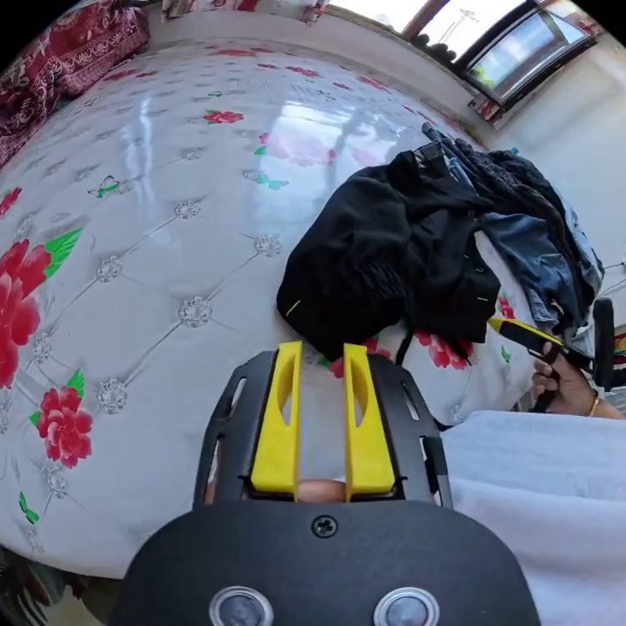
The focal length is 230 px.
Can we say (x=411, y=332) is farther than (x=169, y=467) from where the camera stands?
Yes

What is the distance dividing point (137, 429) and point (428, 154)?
2.630ft

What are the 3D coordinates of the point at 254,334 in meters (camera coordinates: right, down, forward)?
(-0.057, 0.020, 0.224)

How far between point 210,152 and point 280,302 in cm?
29.0

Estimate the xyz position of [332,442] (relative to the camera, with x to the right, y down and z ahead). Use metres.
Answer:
(0.018, 0.124, 0.200)

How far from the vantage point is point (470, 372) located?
303mm

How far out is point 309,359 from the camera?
23.2 centimetres

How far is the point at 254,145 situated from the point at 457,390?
1.668 feet

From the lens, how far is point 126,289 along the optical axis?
0.196 m

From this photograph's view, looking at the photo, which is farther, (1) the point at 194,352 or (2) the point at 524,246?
(2) the point at 524,246

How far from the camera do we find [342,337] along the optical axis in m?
0.226

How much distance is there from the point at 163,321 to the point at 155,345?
0.079 ft

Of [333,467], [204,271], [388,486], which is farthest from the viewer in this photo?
[204,271]

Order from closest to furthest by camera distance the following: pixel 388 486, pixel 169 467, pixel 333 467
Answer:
1. pixel 388 486
2. pixel 169 467
3. pixel 333 467

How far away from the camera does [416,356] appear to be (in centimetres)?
27.8

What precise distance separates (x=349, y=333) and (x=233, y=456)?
0.575 ft

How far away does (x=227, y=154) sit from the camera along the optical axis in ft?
1.038

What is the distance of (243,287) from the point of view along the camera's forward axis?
0.785 feet

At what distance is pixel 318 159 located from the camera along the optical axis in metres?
0.382

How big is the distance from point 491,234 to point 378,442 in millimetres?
699

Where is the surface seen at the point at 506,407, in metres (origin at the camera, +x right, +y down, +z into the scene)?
(0.366, 0.166, 0.318)

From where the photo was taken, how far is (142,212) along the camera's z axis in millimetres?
234
